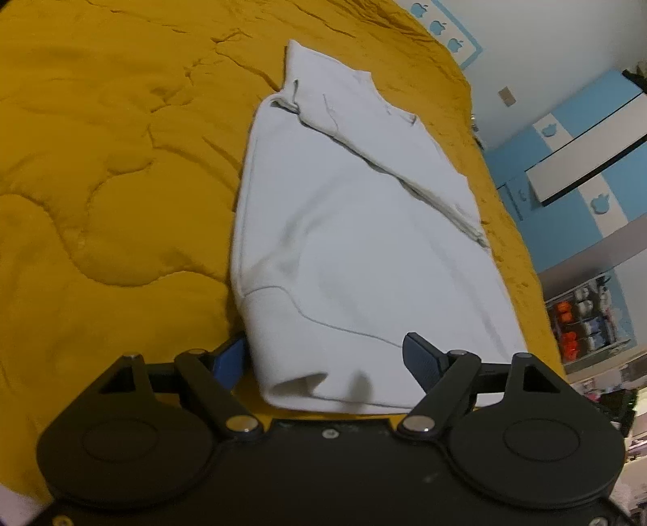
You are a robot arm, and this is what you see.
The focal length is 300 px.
Q1. The spot at pixel [580, 211] further away than the spot at pixel [500, 217]?
A1. Yep

Q2. which one closer to camera, the spot at pixel [517, 301] or the spot at pixel [497, 378]?
A2. The spot at pixel [497, 378]

Q3. Less than 100 inches from the camera: is that where the spot at pixel [452, 36] is?
A3. Yep

Q4. Compute the norm of the vector from the spot at pixel [500, 217] to the spot at pixel [423, 413].
A4. 34 inches

Q5. Pick the farther one: the spot at pixel [423, 413] or the spot at pixel [479, 46].
A5. The spot at pixel [479, 46]

Q6. distance the spot at pixel [580, 211] and the spot at pixel [479, 46]
A6. 47 inches

